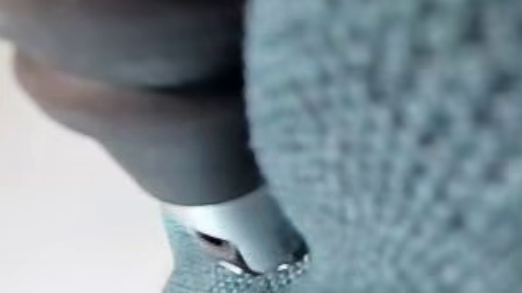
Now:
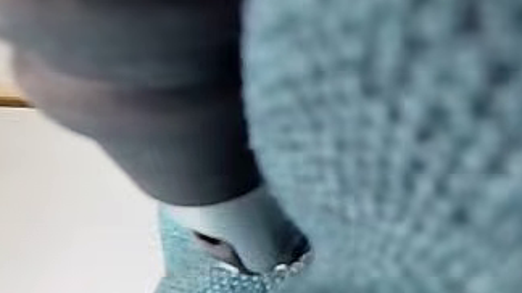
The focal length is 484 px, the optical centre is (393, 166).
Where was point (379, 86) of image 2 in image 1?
moved
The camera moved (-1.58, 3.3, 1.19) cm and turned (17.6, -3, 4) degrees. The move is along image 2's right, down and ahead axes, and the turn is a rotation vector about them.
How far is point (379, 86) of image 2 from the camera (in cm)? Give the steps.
Same point in image 1: it moved, so can't triangulate
Depth by eye ≈ 4.6 cm
